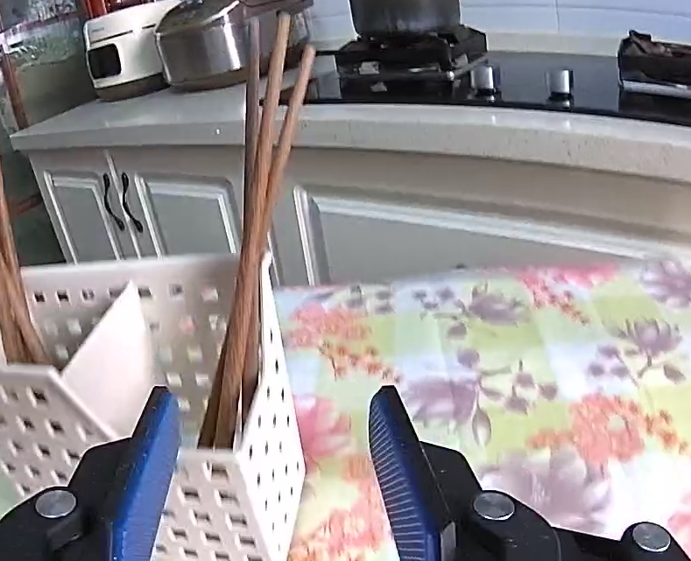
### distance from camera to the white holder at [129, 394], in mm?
~236 millimeters.

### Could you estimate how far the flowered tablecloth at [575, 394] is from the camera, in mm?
~337 millimeters.

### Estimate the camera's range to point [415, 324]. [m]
~0.428 meters.

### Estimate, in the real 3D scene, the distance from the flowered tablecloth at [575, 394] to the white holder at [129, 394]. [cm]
~27.8 centimeters.

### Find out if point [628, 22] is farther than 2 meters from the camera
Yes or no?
No.

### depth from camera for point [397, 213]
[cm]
~71.9 centimeters.

